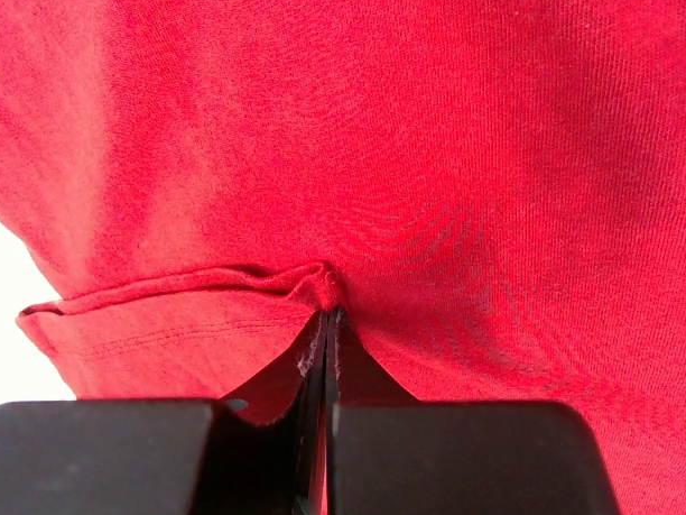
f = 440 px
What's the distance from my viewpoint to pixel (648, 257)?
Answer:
10.4 centimetres.
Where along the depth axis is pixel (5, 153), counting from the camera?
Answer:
15.8 centimetres.
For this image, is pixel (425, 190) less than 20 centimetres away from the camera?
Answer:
Yep.
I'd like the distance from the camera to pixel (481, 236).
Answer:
11.6 centimetres.
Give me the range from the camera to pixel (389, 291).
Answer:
13.2 centimetres.
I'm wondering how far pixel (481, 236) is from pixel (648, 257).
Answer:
3.9 centimetres.
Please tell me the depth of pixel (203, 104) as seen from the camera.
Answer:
12.1 centimetres.
